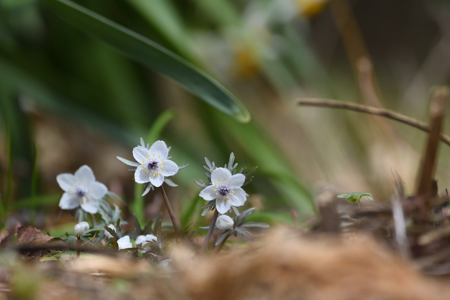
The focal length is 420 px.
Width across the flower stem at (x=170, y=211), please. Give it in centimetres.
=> 0.2 centimeters
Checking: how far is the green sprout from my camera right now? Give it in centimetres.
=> 17.3 centimeters
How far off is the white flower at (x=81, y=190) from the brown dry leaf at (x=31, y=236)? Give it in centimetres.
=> 3.1 centimeters
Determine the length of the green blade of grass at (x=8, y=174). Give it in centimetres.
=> 5.3 centimeters
